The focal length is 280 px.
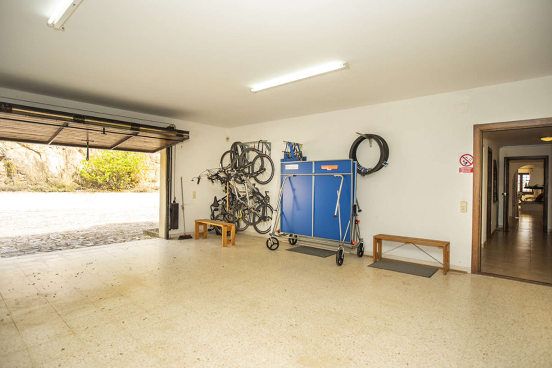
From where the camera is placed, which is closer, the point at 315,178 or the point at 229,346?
the point at 229,346

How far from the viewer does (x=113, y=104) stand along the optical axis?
5613 mm

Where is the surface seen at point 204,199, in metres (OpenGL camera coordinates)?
(-1.90, -0.42, -7.54)

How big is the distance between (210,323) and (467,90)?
4.84 meters

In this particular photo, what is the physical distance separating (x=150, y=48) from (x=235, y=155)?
4.18 metres

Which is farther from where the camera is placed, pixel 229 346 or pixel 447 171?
pixel 447 171

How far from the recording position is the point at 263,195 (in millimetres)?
7003

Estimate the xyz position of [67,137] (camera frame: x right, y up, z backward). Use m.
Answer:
(-4.23, 0.94, -5.73)

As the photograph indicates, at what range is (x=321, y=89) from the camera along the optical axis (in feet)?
14.8

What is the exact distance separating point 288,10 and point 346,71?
1.55 metres

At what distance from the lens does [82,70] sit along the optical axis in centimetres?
383

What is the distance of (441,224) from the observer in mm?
4574

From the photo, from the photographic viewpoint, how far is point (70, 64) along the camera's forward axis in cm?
367

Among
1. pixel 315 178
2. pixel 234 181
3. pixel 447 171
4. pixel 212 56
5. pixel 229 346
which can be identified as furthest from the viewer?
pixel 234 181

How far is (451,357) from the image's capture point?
2.16 meters

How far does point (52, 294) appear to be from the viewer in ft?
10.9

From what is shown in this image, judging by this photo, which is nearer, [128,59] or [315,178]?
[128,59]

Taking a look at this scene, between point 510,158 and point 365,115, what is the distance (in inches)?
270

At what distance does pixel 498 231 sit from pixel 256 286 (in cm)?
856

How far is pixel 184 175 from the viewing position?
7.08 m

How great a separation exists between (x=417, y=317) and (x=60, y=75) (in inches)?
216

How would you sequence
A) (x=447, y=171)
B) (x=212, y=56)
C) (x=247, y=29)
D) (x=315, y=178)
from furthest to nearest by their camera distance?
(x=315, y=178) > (x=447, y=171) > (x=212, y=56) > (x=247, y=29)

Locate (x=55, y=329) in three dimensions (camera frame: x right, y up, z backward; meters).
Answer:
(-1.97, -1.30, -2.52)
